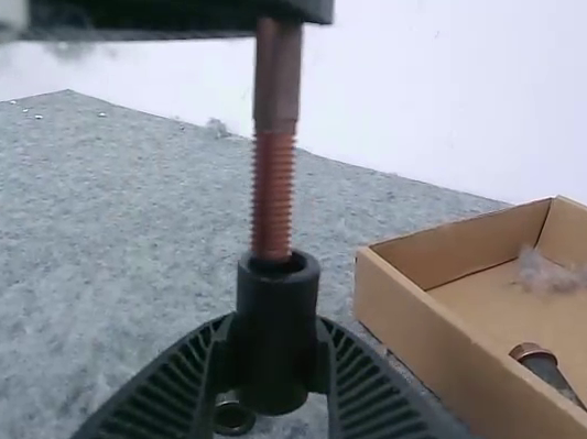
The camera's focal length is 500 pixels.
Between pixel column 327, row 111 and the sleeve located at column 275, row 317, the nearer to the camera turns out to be the sleeve located at column 275, row 317.
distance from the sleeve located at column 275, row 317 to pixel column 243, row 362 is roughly 1.6 cm
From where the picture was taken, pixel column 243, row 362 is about 11.9 cm away.
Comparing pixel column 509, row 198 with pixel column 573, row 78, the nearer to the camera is pixel column 573, row 78.
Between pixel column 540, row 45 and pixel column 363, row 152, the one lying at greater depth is pixel column 363, row 152.
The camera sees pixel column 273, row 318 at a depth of 11.2 cm.
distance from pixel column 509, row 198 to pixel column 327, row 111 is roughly 19.4 cm
